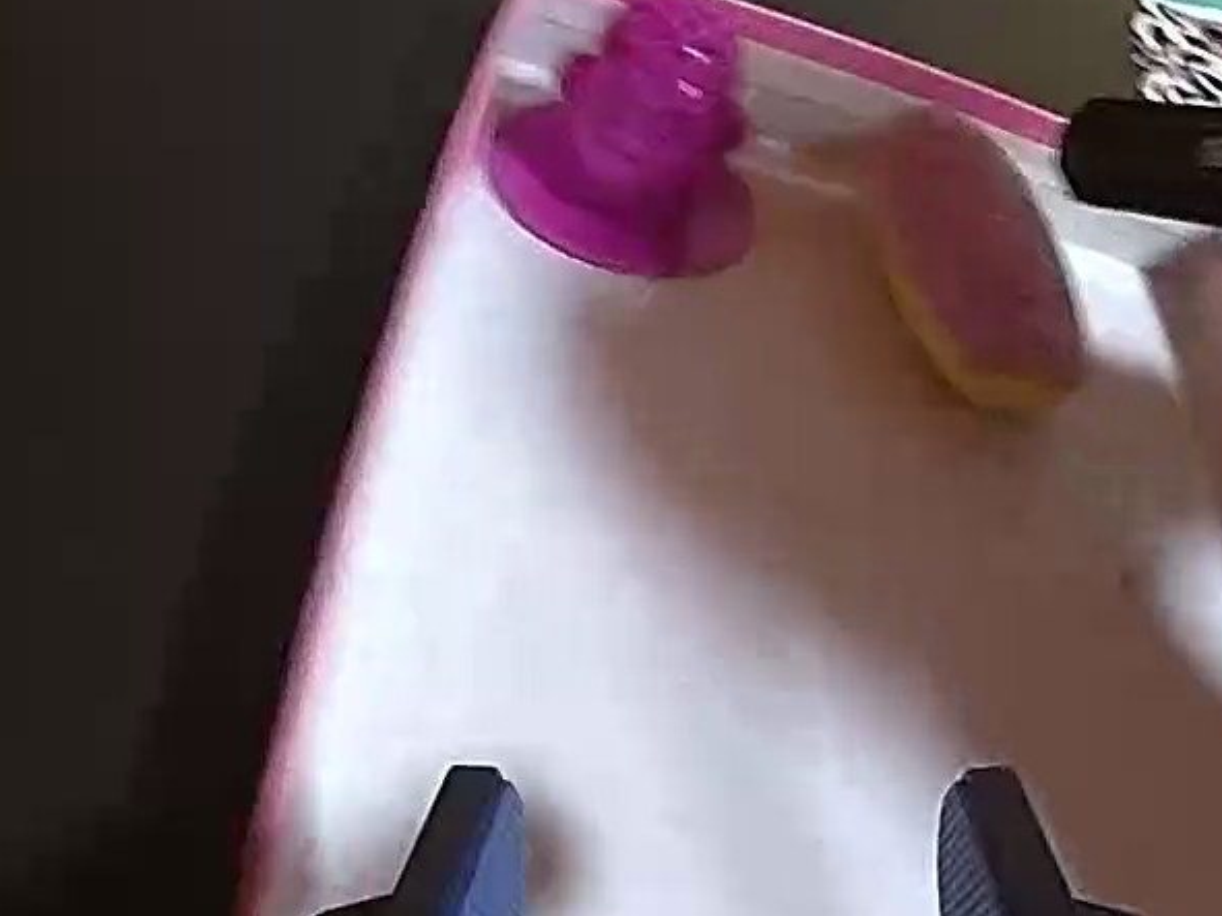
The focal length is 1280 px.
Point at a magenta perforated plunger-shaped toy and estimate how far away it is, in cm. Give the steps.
Location: (613, 170)
Opposite edges: (608, 29), (626, 273)
Apparent span = √((626 - 608)² + (273 - 29)²) = 245 px
Actual span ≈ 4.7 cm
Distance = focal length × actual span / apparent span = 1280 × 4.7 / 245 = 24.6 cm
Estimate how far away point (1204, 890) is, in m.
0.197
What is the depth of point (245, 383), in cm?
19.3
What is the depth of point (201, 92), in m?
0.228
